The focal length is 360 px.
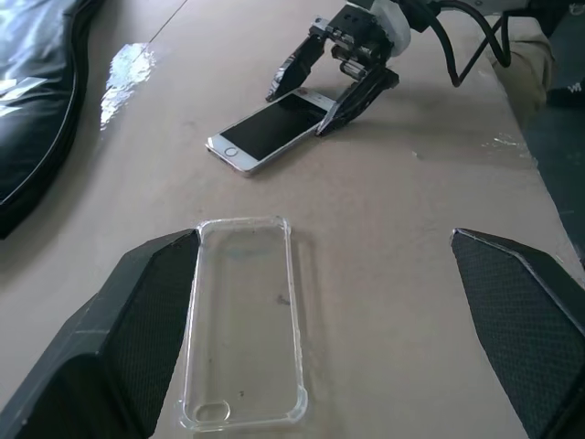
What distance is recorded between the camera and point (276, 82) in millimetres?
318

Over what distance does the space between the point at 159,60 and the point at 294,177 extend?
0.219 m

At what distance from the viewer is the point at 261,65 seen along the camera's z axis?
362mm

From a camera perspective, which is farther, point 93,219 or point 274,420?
point 93,219

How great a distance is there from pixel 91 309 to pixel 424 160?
0.261m

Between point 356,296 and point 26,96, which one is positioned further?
point 26,96

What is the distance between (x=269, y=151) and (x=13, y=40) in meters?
0.270

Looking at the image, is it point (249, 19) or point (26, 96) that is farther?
point (249, 19)

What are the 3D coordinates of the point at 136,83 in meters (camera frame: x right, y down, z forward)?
(-0.150, -0.130, 0.342)

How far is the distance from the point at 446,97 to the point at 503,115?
0.051 m

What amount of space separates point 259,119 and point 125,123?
4.49 inches

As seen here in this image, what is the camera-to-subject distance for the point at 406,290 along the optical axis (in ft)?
0.667

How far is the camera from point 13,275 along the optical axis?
0.205 meters

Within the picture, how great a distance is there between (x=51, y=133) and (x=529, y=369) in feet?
1.026

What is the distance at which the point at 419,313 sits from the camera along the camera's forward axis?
0.635 ft

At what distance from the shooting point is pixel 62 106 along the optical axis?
0.931 ft

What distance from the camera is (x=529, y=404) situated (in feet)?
0.222

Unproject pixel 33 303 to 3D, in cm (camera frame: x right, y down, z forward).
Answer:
(-14.2, 4.6, 19.4)

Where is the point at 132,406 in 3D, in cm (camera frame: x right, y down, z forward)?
(-2.8, 3.2, 6.2)

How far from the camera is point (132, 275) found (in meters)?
0.068

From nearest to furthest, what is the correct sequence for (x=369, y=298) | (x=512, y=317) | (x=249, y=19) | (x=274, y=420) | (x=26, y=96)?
1. (x=512, y=317)
2. (x=274, y=420)
3. (x=369, y=298)
4. (x=26, y=96)
5. (x=249, y=19)

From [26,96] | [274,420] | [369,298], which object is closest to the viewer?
[274,420]

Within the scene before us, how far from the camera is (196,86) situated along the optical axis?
0.339 meters
